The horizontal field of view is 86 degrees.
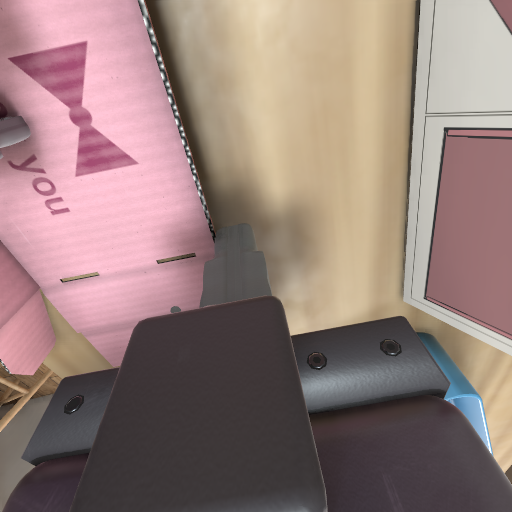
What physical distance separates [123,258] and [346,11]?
7.86 inches

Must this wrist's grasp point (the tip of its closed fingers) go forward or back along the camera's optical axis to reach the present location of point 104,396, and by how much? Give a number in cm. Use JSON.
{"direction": "back", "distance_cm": 8.9}

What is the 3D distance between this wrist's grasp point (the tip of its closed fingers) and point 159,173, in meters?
0.068

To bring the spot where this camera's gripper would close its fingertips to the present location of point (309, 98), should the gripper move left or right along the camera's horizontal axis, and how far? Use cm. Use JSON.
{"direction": "right", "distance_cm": 4.0}

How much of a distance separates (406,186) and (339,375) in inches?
6.83

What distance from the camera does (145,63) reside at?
13.8 centimetres

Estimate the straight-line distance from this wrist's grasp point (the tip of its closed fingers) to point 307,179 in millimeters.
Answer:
68

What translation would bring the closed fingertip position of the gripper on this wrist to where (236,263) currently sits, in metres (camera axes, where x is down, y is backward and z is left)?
(0.009, 0.037, -0.002)

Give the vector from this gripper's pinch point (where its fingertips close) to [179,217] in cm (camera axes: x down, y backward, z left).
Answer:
(-2.0, -3.0, 4.2)

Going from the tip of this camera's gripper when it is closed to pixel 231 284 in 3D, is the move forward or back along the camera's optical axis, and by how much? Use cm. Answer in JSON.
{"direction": "back", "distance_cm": 4.8}

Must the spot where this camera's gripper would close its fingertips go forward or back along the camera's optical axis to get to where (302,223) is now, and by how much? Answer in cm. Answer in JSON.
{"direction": "forward", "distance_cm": 4.4}

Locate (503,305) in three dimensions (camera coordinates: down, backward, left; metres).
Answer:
(0.032, -0.178, -0.160)

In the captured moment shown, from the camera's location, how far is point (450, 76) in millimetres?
137

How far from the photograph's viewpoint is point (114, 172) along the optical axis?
167mm

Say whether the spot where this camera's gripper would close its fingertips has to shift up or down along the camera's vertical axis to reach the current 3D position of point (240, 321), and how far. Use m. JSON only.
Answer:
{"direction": "down", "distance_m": 0.018}

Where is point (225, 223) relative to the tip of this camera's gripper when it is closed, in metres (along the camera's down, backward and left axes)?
(-0.017, -0.038, 0.012)

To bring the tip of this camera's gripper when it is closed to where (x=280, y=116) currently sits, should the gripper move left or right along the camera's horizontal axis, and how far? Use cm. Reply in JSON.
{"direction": "right", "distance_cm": 2.4}

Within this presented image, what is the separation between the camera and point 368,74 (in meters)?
0.152

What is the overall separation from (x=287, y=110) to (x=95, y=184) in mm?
125

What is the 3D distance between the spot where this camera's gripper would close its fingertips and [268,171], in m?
0.056
